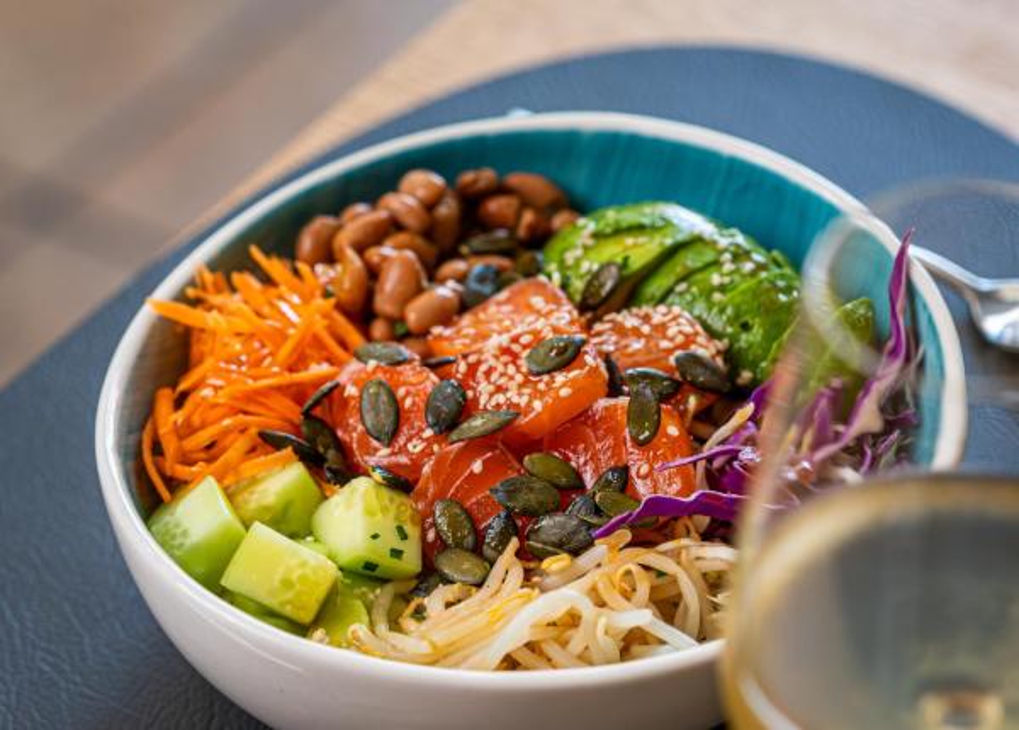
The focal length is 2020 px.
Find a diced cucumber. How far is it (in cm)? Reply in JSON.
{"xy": [199, 532], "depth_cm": 39.2}
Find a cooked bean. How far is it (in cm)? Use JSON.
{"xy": [350, 280], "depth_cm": 45.6}
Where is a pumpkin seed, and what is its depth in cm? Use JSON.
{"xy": [483, 425], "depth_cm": 40.4}
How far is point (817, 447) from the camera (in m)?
0.280
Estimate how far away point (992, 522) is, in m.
0.257
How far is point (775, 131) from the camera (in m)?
0.521
